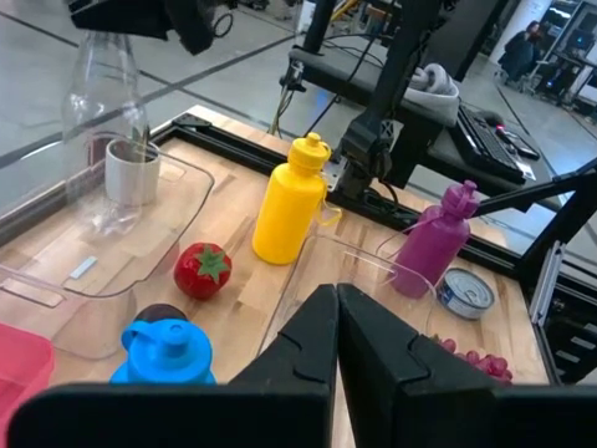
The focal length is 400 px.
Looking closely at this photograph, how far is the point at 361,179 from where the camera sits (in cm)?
76.0

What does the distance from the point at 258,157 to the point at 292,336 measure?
75.4cm

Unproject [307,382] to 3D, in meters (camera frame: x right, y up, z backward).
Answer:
(0.001, -0.023, -0.057)

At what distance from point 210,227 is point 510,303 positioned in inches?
20.80

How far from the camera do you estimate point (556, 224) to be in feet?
2.296

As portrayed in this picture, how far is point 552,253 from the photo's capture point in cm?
70.4

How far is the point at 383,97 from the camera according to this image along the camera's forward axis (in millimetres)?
662

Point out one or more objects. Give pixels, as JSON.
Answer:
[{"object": "clear plastic bottle", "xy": [103, 118]}]

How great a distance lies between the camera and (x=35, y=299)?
1.145 ft

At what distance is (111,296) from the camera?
336 millimetres

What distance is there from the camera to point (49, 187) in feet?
1.799

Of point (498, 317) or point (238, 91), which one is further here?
point (238, 91)

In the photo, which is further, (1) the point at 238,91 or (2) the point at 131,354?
(1) the point at 238,91

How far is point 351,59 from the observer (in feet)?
3.694

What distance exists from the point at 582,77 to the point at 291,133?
158.13 inches

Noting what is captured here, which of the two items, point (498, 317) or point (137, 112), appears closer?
point (137, 112)

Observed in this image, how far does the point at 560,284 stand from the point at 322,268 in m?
0.492

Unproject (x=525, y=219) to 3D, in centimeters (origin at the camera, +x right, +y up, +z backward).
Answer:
(169.7, 3.2, -298.5)
